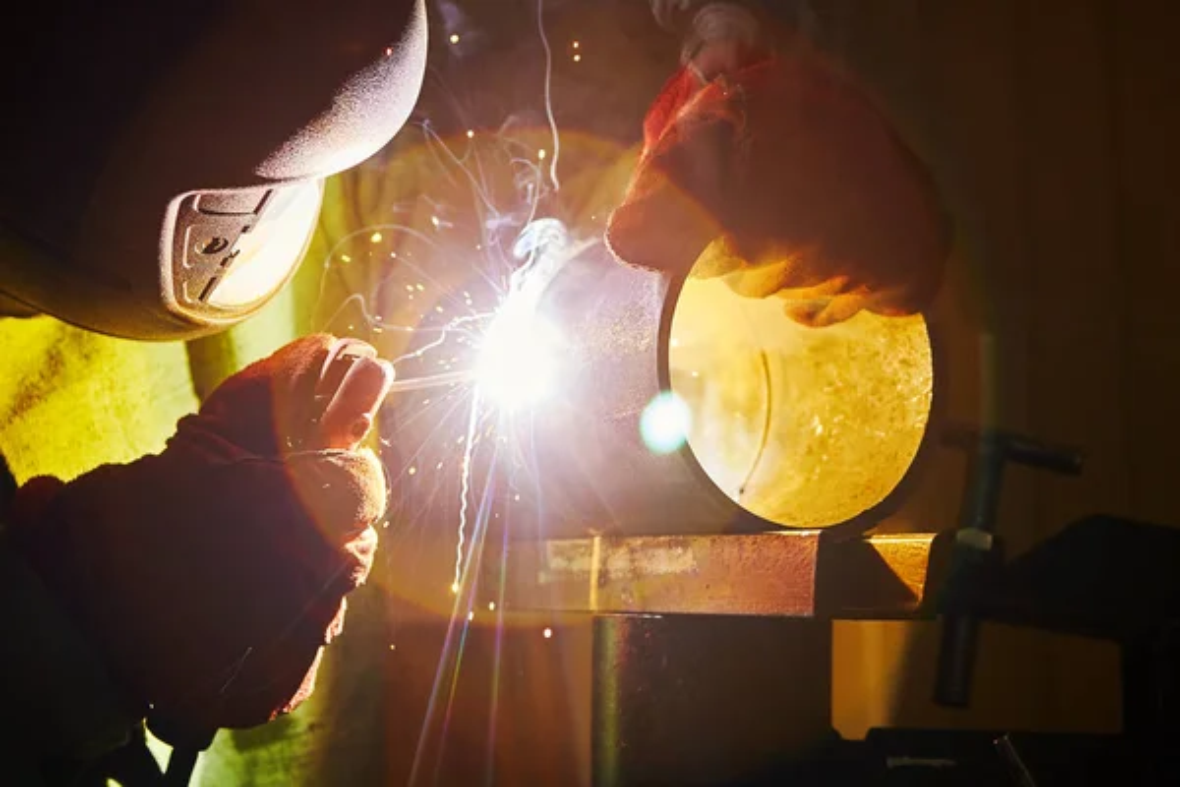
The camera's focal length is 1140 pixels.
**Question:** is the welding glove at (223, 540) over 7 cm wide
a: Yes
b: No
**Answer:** a: Yes

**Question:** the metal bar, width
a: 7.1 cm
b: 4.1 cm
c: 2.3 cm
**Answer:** b: 4.1 cm

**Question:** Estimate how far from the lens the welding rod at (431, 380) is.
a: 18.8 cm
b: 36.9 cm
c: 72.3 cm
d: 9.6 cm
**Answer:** c: 72.3 cm

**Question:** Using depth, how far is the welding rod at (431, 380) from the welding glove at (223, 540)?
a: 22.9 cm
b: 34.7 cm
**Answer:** a: 22.9 cm

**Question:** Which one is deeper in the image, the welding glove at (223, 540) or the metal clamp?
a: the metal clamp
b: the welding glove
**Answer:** a: the metal clamp

